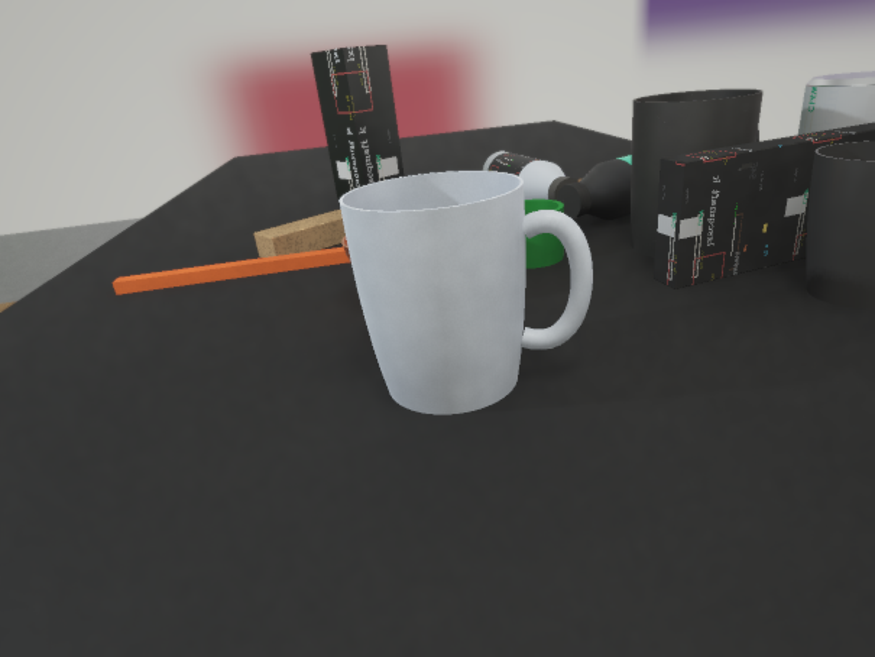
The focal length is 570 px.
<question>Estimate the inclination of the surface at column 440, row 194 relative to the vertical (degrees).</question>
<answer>0</answer>
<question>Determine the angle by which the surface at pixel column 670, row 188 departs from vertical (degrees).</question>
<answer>0</answer>
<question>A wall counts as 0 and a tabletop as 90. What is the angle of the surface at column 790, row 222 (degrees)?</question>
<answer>0</answer>
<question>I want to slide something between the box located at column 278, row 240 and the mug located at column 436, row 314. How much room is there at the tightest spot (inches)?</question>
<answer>9.7</answer>
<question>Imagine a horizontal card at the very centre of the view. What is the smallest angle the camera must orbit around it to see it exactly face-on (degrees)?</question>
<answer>66</answer>
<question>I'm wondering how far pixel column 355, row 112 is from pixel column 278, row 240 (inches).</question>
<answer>5.8</answer>
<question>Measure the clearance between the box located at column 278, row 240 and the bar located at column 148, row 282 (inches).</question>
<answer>0.5</answer>
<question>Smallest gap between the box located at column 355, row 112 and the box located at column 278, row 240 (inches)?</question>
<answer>0.6</answer>
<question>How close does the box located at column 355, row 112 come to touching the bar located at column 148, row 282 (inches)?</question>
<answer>3.5</answer>
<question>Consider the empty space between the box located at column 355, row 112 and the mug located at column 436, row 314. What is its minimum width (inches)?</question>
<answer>11.6</answer>
